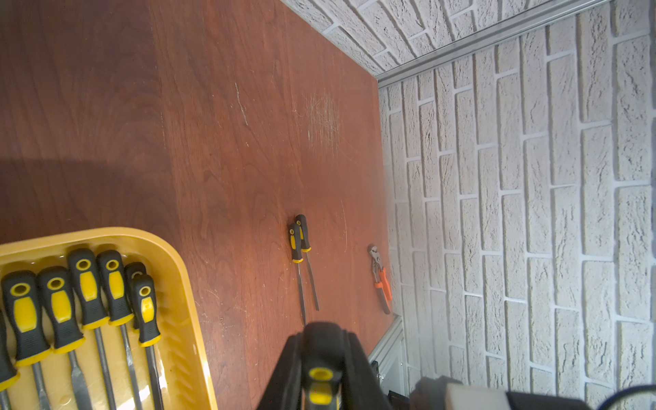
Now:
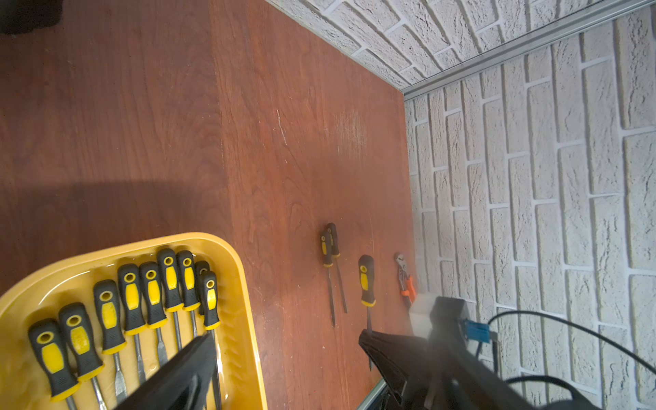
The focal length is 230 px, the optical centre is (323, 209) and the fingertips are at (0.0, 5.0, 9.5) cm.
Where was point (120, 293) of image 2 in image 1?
[6, 311]
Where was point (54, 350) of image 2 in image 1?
out of view
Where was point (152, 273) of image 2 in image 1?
[58, 281]
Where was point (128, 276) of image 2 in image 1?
[17, 287]
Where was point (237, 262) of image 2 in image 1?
[179, 265]
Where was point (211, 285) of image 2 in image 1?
[146, 292]
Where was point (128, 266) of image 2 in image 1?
[20, 274]
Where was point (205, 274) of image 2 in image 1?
[137, 280]
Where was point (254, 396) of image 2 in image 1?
out of view
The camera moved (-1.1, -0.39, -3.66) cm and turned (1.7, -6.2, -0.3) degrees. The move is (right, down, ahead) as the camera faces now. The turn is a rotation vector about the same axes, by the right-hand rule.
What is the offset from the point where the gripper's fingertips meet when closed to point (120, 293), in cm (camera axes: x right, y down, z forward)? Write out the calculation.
In image 1: (6, 311)
Lens distortion: small
With the camera's turn undone = (6, 311) rotated by (-1.7, 6.2, 0.3) degrees = (65, 304)
Shift in x = 65 − 120 = -55 px
Pixels from centre = 65 − 323 = -258 px
Depth = (focal length × move right − pixels from centre × move ahead) ÷ shift = (230 × (-1.1) − (-258) × (-3.66)) ÷ (-55) = (-253 − 944.28) ÷ (-55) = -1197.28 ÷ (-55) = 21.8 cm
Right of the camera ≈ -19.4 cm
Down from the camera ≈ 7.4 cm
From the fingertips = (right, down, depth) − fingertips = (-19.4, 7.4, 21.8) − (0.0, 5.0, 9.5) = (-19.4, 2.4, 12.3) cm
Between the fingers? no
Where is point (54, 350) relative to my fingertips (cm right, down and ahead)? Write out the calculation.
In image 1: out of view, so can't triangulate
Depth by eye ≈ 18.0 cm
Right of the camera ≈ -21.3 cm
Down from the camera ≈ 10.4 cm
From the fingertips = (right, down, depth) − fingertips = (-21.3, 10.4, 18.0) − (0.0, 5.0, 9.5) = (-21.3, 5.4, 8.5) cm
Between the fingers? no
